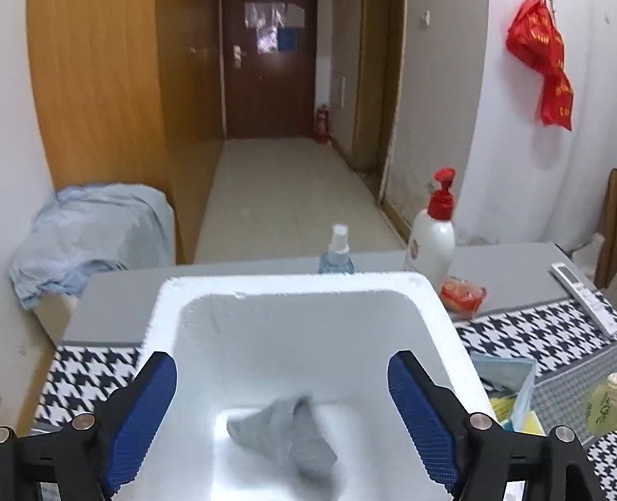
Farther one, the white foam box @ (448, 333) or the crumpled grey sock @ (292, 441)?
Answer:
The crumpled grey sock
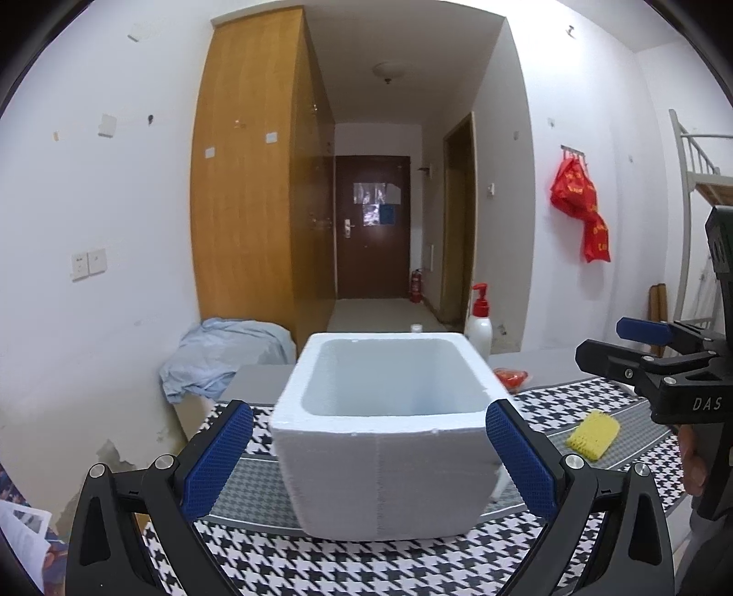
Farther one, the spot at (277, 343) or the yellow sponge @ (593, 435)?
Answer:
The spot at (277, 343)
